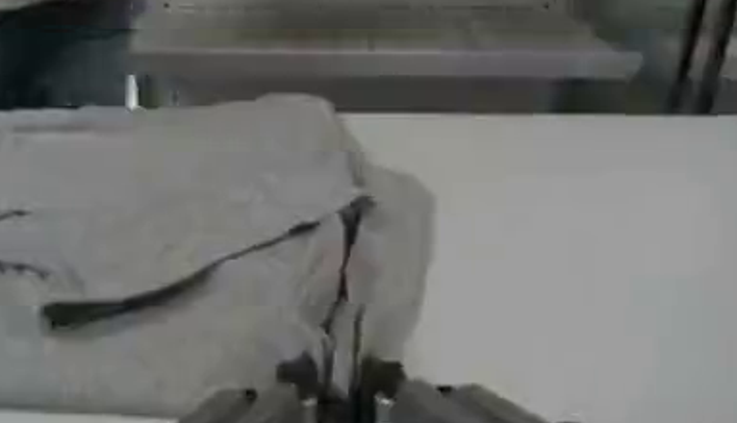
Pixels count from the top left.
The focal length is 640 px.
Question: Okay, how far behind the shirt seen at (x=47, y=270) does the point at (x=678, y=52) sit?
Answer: 69 centimetres.

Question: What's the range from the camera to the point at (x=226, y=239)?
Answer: 30 centimetres.

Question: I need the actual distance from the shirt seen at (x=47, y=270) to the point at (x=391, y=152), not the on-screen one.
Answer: 24 centimetres.

